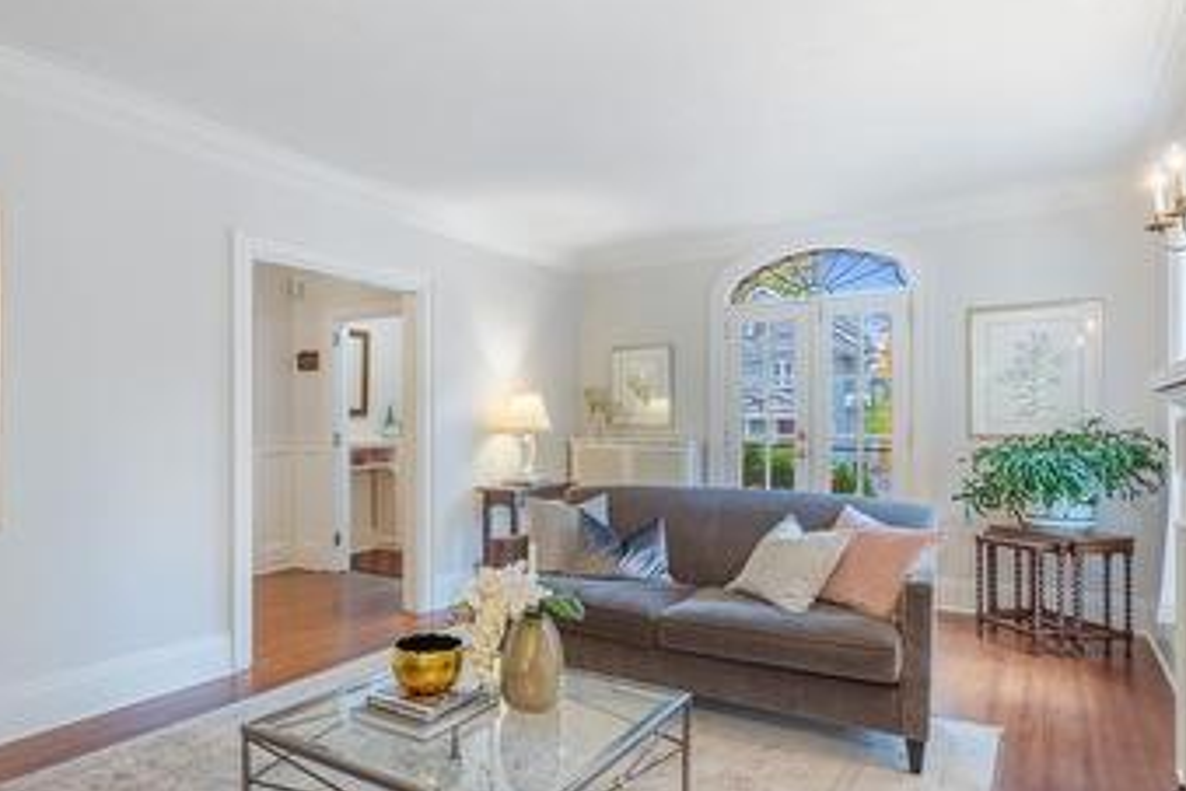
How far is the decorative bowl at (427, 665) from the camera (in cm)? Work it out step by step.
Endpoints: (391, 663), (463, 663)
Actual span ≈ 19.6 cm
Span in the image = 463 - 391 = 72 px
Focal length ≈ 790 px
Depth = focal length × actual span / span in the image = 790 × 19.6 / 72 = 215.1 cm
